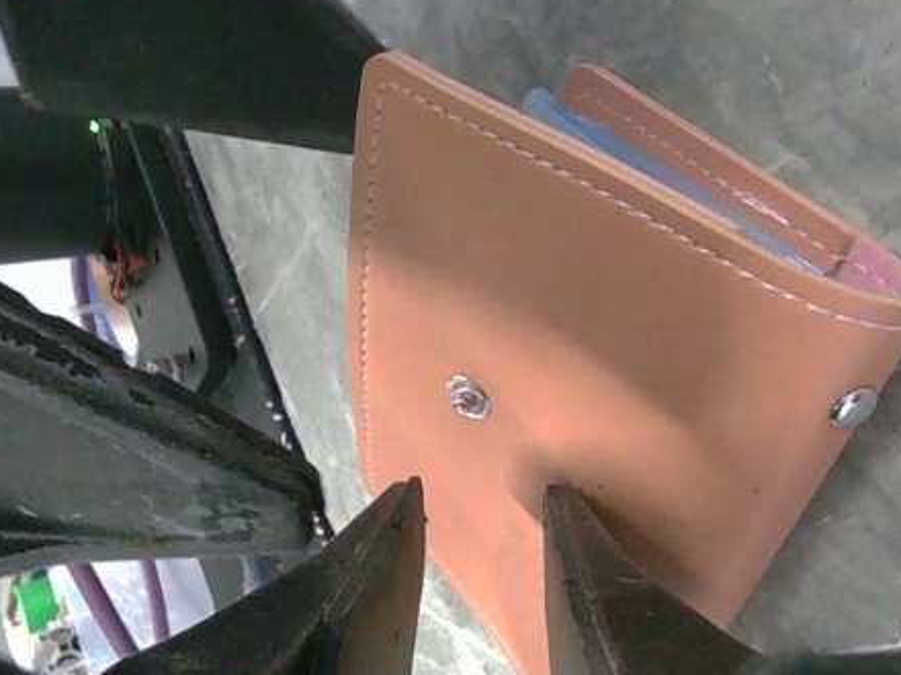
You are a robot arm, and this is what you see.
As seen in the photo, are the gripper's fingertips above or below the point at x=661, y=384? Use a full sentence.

In the photo, the gripper's fingertips are below the point at x=661, y=384.

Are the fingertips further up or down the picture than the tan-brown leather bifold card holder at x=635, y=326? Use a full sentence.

In the picture, the fingertips appear further down.

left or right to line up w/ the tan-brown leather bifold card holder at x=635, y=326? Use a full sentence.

In the photo, the tan-brown leather bifold card holder at x=635, y=326 is found to the right of the gripper.

